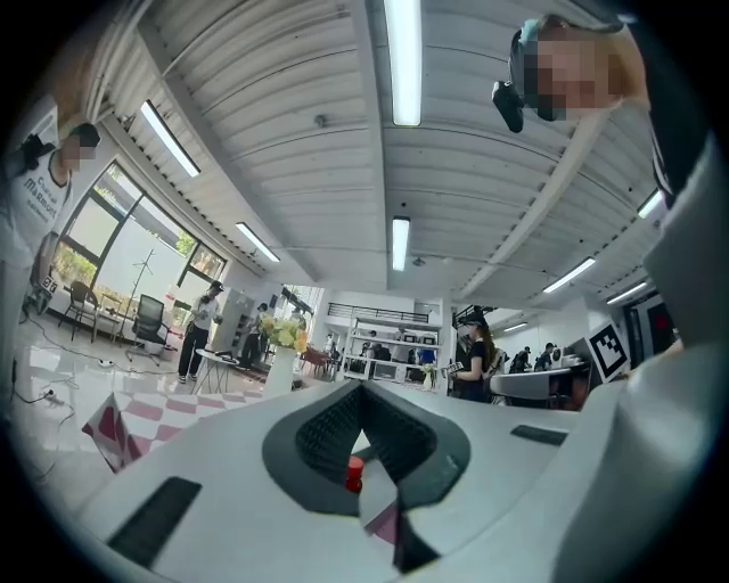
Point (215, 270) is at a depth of 11.9 feet.
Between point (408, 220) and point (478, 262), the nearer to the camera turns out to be point (408, 220).
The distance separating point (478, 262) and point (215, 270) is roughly 19.7 feet.
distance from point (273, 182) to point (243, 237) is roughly 7.2 feet
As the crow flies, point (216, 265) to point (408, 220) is 15.4 feet.
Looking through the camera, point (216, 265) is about 11.9 feet away.
